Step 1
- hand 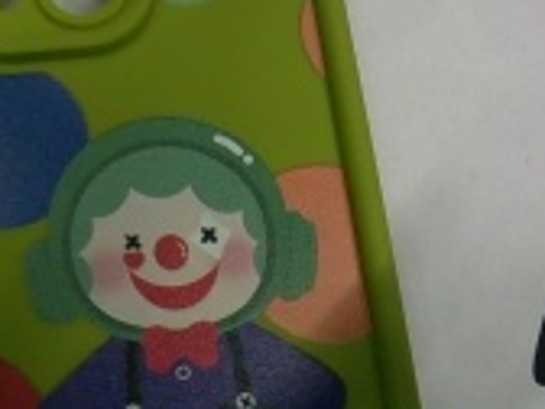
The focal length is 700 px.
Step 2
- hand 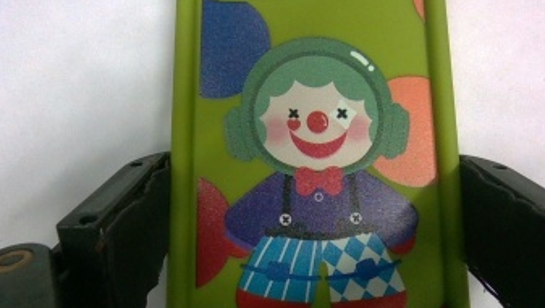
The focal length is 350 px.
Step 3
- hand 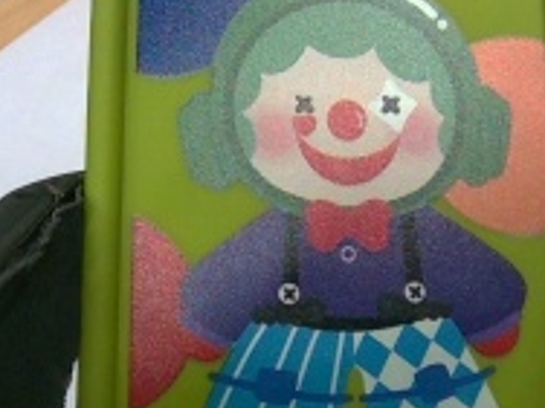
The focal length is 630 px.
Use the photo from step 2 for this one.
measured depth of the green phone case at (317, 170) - 7.9 cm.
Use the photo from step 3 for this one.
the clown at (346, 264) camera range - 7.7 cm.
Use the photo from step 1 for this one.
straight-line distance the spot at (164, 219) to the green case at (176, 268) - 0.9 cm.
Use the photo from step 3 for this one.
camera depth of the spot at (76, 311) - 7.8 cm.
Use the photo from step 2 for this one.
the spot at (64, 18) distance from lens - 11.0 cm.
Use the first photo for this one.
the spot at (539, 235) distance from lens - 14.1 cm.
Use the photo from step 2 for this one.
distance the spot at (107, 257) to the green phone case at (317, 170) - 4.5 cm.
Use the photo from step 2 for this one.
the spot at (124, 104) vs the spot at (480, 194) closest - The spot at (480, 194).
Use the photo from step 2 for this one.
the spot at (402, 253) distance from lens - 7.5 cm.
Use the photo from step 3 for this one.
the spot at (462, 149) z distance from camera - 7.9 cm.
